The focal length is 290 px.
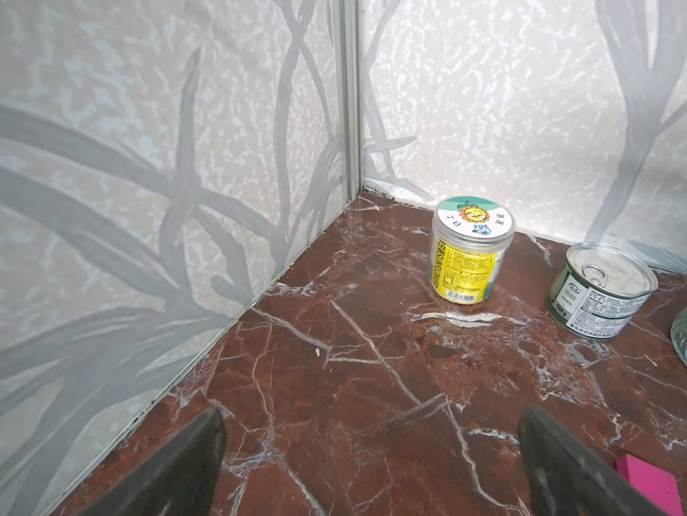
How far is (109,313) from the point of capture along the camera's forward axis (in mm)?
270

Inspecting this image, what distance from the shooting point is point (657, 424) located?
21.9cm

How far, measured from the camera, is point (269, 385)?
27.3 centimetres

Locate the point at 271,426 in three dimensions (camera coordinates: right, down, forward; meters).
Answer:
(-0.057, 0.128, 0.247)

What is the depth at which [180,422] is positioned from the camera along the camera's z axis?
0.840ft

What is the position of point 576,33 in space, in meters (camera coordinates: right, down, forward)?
(0.267, -0.241, 0.311)

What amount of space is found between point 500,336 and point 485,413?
3.21 inches

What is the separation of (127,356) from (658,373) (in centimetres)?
49.4

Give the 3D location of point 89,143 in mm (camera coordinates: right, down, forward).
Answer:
(-180, -77, 228)

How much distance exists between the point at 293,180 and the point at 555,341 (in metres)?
0.368

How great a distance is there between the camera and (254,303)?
346 millimetres

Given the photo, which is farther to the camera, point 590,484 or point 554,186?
point 554,186

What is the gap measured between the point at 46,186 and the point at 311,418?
0.798 ft

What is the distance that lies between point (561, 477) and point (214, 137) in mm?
342

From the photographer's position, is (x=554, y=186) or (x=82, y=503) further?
(x=554, y=186)

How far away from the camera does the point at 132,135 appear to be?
24.9 cm

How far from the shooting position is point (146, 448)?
0.244 meters

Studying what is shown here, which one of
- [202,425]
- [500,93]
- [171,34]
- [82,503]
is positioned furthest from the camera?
[500,93]

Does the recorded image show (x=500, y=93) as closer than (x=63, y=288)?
No

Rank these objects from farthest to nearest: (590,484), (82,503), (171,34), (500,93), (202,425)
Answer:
(500,93) > (171,34) > (82,503) > (202,425) > (590,484)

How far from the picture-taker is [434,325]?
306 mm

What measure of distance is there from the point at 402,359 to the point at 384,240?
180mm

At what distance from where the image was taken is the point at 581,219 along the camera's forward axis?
39.8cm
